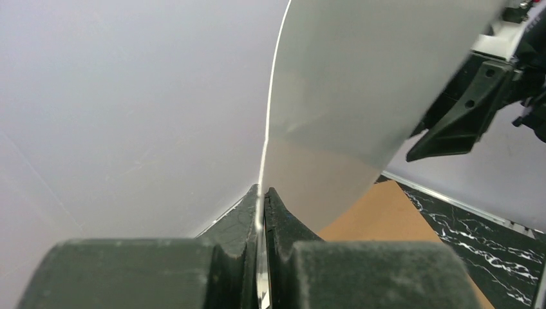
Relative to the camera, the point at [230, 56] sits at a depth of 71.7 cm.
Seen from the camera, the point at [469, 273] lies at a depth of 62.8 cm.
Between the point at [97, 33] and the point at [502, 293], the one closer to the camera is the point at [97, 33].
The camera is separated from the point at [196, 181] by 76.7 cm.
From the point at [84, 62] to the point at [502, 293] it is 96.1 cm.
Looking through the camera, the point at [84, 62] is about 50.3 cm away.
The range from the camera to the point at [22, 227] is 51.4 cm.
